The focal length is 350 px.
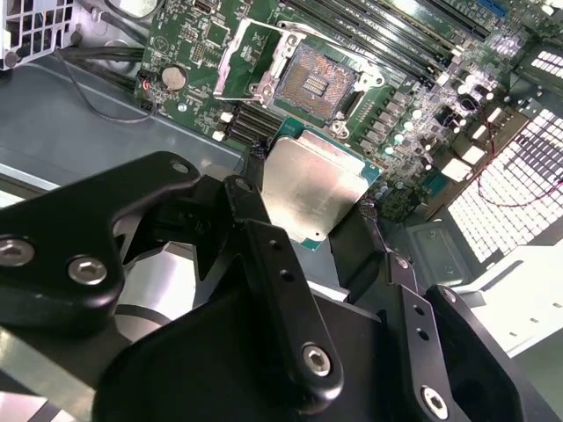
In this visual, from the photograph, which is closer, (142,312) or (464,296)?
(464,296)

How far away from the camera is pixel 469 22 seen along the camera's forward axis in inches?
10.61

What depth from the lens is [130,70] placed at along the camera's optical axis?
0.319 m

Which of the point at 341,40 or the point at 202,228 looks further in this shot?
the point at 341,40

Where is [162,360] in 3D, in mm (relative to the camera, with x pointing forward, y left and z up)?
(60, 21, -26)

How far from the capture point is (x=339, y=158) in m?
0.148

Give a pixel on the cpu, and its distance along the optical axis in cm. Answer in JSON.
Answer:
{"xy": [310, 186], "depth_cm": 14.5}

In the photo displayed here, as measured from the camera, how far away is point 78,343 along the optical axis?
0.060m

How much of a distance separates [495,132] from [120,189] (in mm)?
328

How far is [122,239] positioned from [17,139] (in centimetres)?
19.0

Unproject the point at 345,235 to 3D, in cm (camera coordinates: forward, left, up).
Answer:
(14.7, -2.7, -1.1)

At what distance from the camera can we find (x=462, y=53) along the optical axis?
285 millimetres

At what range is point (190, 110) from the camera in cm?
32.3

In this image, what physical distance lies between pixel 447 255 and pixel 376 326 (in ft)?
0.769

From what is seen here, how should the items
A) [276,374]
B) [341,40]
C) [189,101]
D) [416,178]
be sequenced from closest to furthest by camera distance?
[276,374] < [341,40] < [189,101] < [416,178]

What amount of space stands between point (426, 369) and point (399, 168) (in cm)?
30.0

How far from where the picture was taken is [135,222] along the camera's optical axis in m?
0.088

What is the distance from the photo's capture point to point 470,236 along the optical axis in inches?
11.58
